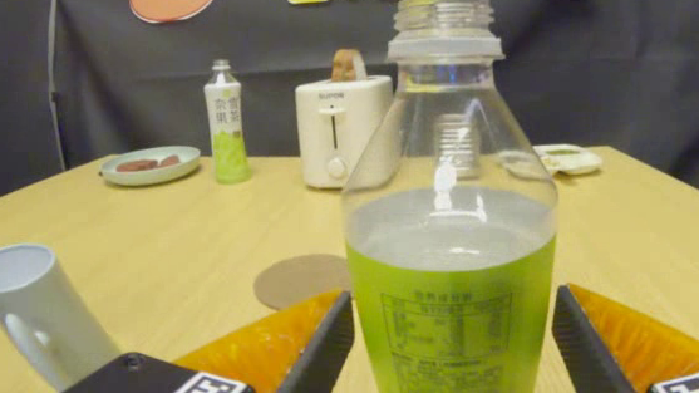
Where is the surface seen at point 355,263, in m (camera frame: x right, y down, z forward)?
(0.001, 0.024, 0.129)

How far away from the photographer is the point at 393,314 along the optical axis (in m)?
0.121

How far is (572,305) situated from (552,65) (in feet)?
2.535

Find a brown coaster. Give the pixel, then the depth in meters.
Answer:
(301, 279), 0.360 meters

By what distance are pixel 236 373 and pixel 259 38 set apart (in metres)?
0.870

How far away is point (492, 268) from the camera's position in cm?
10.6

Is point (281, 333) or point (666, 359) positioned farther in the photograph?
point (281, 333)

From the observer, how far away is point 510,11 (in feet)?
2.284

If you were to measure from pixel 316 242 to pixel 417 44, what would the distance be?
0.343 metres

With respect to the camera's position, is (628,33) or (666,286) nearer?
(666,286)

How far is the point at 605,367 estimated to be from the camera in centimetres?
8.3

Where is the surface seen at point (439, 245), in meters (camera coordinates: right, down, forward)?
(0.024, 0.016, 0.110)

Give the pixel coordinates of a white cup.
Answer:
[35,310]

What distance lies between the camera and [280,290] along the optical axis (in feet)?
1.119

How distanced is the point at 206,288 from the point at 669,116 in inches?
35.96

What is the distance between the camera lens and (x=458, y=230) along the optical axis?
4.30 inches

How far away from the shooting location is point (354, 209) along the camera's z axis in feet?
0.424

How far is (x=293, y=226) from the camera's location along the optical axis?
1.579ft

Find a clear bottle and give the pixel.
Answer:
(449, 236)

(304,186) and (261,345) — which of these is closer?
(261,345)
